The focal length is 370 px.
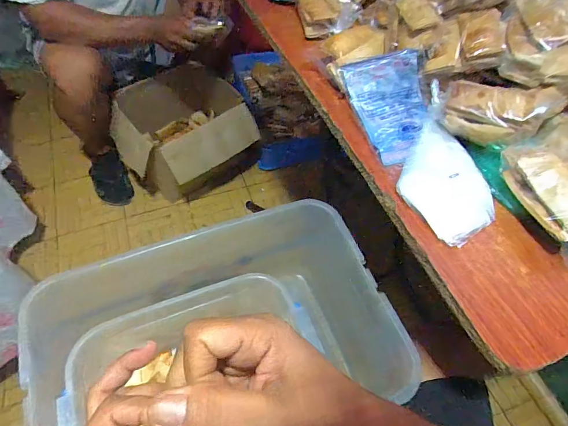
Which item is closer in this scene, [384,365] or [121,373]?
[121,373]

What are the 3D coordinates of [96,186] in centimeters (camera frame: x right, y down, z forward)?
(-61.3, -8.8, 121.7)

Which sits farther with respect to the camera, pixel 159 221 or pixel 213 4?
pixel 159 221

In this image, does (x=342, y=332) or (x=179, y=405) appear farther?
(x=342, y=332)

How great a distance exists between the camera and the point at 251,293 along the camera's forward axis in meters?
0.621

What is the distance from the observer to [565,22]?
414 millimetres

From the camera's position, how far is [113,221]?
1.218 metres

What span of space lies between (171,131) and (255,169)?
331 millimetres

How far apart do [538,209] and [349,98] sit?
24.3cm

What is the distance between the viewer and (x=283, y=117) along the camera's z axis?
1341 millimetres

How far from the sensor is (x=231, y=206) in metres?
1.237

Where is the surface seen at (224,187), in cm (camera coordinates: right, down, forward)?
(-20.9, -8.8, 129.3)

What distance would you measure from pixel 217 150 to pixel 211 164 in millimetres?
45

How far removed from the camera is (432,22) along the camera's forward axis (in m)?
0.436

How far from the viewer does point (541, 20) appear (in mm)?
412

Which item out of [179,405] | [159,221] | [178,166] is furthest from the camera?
[159,221]

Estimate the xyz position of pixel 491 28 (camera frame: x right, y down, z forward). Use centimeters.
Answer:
(24.3, -21.6, 43.4)

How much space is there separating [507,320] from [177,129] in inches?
48.10

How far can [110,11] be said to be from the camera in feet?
3.378

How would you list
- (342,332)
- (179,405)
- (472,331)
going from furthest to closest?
(342,332) → (472,331) → (179,405)

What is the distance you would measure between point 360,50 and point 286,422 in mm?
443

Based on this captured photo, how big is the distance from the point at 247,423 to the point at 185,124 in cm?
128.3

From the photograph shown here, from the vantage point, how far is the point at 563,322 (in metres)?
0.344
